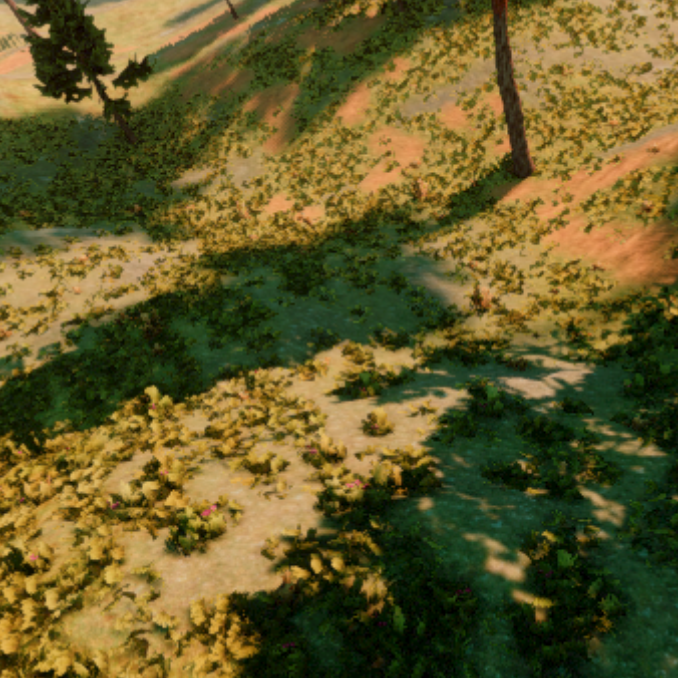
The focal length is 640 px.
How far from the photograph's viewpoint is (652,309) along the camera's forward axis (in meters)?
15.7

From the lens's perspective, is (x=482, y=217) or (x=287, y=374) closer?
(x=287, y=374)

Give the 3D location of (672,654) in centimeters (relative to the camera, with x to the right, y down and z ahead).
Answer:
(390, 369, 690)

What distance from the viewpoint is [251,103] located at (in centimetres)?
3315

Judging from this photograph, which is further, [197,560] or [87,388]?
[87,388]

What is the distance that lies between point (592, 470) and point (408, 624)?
15.0ft

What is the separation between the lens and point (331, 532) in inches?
324

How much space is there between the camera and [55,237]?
24355 millimetres

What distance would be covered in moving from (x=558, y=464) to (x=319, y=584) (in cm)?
469

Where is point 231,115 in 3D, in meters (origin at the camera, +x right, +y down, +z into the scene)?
(-5.10, -10.98, 33.30)

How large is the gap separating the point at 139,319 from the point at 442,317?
7.93 m

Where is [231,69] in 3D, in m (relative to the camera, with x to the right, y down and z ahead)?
(-5.41, -14.10, 35.53)

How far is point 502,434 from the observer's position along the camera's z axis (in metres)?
11.3

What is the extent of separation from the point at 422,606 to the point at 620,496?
409 cm

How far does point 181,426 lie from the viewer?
12.6 metres

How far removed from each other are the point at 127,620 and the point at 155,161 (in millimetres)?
29286

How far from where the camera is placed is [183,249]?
80.4ft

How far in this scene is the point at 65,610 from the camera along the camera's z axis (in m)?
7.31

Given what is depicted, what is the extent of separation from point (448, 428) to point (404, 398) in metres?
1.66

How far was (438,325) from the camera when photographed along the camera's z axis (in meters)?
17.7

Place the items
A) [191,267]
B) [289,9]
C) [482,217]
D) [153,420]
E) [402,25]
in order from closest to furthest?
1. [153,420]
2. [191,267]
3. [482,217]
4. [402,25]
5. [289,9]

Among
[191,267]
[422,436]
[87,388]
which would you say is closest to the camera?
[422,436]

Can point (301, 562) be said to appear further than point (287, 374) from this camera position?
No
